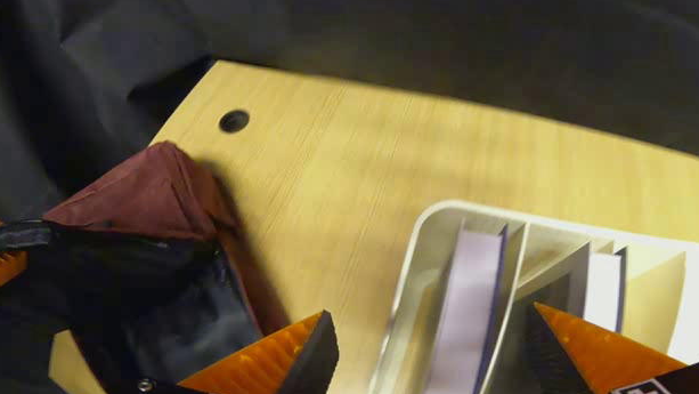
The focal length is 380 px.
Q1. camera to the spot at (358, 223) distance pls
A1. I'd estimate 47.4 cm.

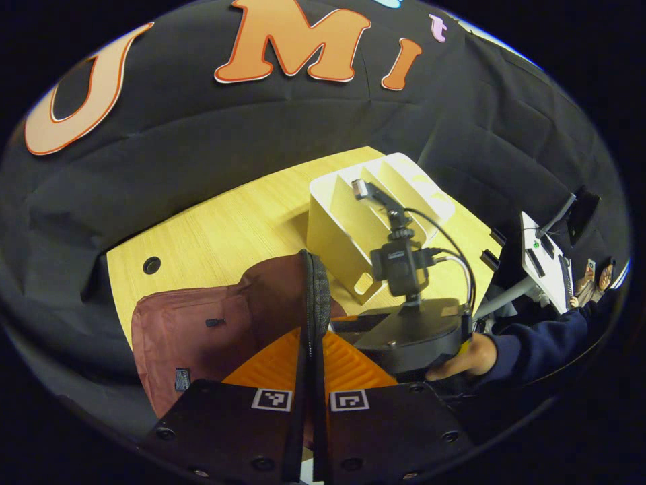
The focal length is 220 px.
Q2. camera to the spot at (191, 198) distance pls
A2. I'd estimate 51.1 cm.

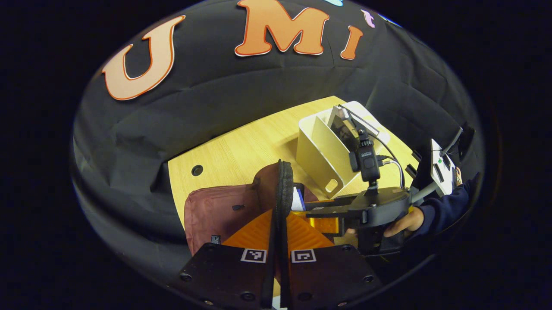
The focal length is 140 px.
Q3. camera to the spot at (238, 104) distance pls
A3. I'd estimate 48.9 cm.

